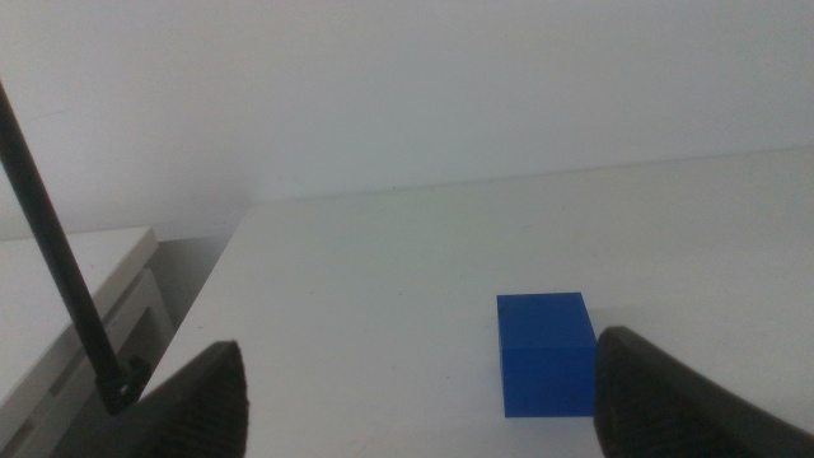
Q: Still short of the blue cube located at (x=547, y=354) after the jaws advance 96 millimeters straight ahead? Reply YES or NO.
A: YES
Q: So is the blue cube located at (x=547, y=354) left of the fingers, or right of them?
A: Going by the photo, right.
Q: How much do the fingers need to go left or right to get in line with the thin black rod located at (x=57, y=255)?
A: Should be 25.9 centimeters left.
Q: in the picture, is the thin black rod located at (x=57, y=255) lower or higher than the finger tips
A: In the picture, the thin black rod located at (x=57, y=255) appears higher than the finger tips.
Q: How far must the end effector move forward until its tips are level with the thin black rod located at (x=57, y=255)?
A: Still 29.0 centimeters.
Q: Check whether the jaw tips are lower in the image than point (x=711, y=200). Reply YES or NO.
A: YES.
